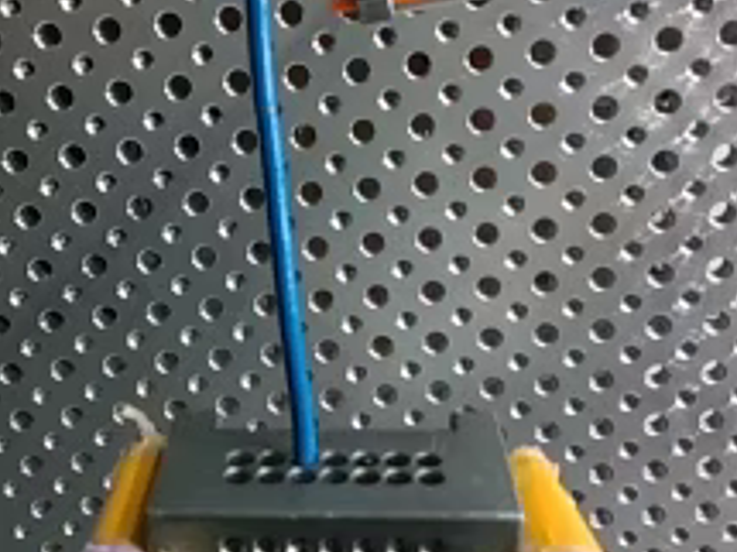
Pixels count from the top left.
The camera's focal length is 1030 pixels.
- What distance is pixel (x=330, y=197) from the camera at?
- Approximately 35.6 centimetres
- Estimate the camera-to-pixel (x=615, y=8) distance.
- Approximately 33.5 centimetres
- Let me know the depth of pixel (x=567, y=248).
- Approximately 36.2 centimetres
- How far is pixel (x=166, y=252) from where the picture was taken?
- Approximately 36.3 centimetres
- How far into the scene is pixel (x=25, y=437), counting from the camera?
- Approximately 38.9 centimetres
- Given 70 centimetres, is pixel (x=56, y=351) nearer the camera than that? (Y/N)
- Y
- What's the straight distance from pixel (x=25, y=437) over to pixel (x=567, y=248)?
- Approximately 21.4 centimetres
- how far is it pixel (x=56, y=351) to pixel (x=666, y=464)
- Approximately 23.2 centimetres
